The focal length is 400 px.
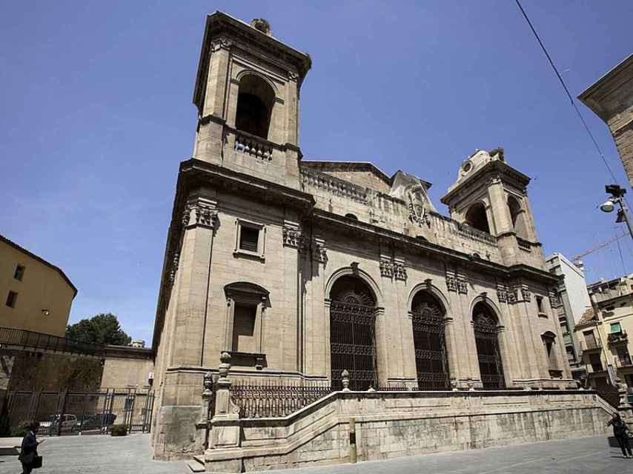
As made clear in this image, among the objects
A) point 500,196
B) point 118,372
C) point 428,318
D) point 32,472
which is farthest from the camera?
point 118,372

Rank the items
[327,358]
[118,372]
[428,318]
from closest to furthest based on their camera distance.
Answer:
[327,358]
[428,318]
[118,372]

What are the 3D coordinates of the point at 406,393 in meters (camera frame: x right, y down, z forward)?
(2.93, 5.11, 12.88)

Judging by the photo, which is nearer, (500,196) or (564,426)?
(564,426)

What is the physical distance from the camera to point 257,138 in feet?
56.7

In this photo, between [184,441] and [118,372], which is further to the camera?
[118,372]

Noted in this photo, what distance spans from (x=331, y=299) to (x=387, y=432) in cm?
663

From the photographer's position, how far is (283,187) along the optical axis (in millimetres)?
16172

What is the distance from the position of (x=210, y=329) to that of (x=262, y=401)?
2898 millimetres

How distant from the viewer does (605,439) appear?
621 inches

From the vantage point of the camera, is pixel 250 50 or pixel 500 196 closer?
pixel 250 50

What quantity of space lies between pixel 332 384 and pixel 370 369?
225 cm

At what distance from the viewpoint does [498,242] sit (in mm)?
26219

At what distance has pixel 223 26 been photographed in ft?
59.3

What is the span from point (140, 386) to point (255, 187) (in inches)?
1059

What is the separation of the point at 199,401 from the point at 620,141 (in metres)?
14.9

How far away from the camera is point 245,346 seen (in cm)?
1390

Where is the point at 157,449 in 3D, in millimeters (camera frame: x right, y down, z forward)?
(-4665, 6231, 11594)

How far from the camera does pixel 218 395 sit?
10.7m

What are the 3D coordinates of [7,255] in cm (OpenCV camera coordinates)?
(-2190, 129, 2803)

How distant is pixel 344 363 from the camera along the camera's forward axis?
1684 cm

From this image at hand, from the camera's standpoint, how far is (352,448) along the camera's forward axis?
1098 centimetres

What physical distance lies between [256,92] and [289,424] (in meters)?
15.6
